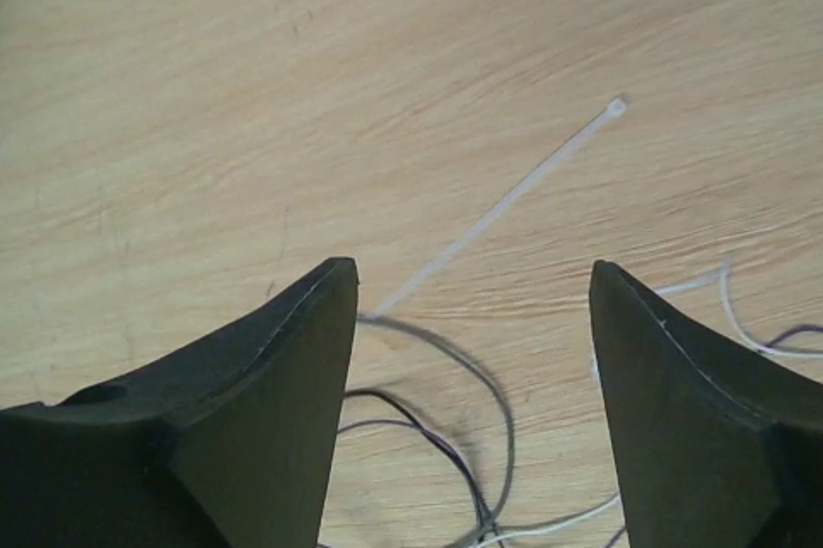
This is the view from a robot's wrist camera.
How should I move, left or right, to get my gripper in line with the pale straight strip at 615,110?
right
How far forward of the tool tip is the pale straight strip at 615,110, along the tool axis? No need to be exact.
approx. 0.17 m
